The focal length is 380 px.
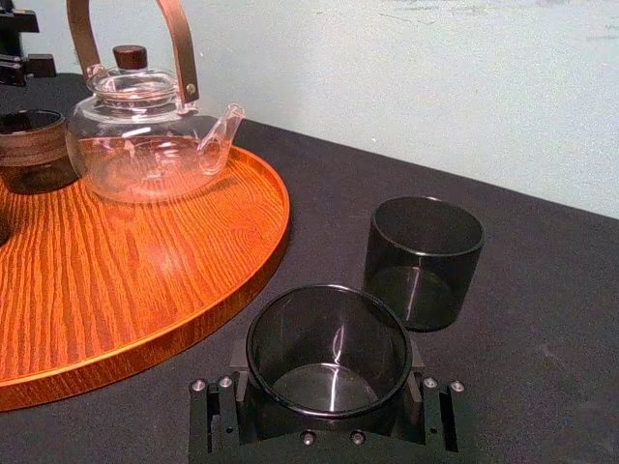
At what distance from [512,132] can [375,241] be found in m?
0.245

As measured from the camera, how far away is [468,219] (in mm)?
237

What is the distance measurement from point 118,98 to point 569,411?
372 millimetres

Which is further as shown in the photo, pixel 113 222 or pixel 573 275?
pixel 113 222

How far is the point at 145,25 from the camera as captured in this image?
0.606 metres

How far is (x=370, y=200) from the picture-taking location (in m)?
0.369

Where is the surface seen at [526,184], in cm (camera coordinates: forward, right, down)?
(39.1, 22.2, -5.6)

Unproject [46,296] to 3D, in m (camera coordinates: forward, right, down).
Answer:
(0.246, -0.173, 0.038)

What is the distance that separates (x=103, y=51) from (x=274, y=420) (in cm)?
79.1

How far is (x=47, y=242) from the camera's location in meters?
0.296

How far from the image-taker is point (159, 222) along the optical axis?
32.1cm

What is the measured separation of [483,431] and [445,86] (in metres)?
0.330

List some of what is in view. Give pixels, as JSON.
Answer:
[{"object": "glass", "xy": [329, 342]}]

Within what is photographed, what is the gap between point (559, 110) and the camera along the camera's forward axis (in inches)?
13.53

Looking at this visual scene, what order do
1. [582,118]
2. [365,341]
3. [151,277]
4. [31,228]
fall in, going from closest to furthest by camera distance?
[365,341], [151,277], [31,228], [582,118]

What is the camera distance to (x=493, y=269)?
28.6 centimetres

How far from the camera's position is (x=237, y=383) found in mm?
154

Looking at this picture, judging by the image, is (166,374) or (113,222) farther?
(113,222)
